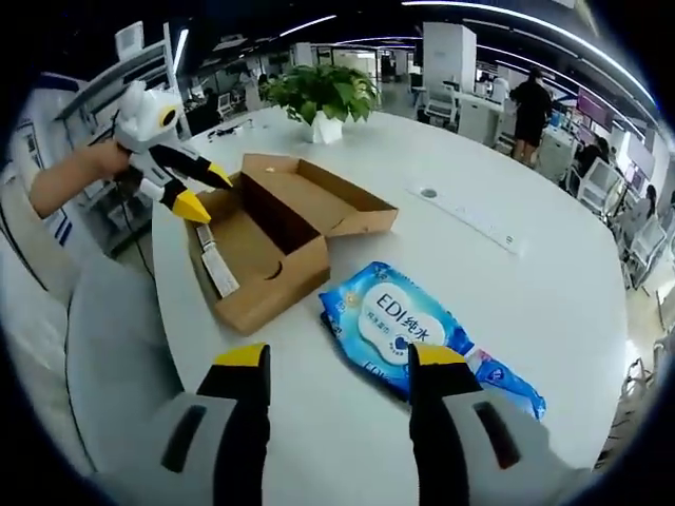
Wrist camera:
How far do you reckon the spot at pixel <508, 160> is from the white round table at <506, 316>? Roughly 734 mm.
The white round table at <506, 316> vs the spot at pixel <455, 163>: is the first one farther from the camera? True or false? False.
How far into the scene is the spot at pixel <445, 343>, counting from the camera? Roughly 211 mm.
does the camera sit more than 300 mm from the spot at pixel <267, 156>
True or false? True.
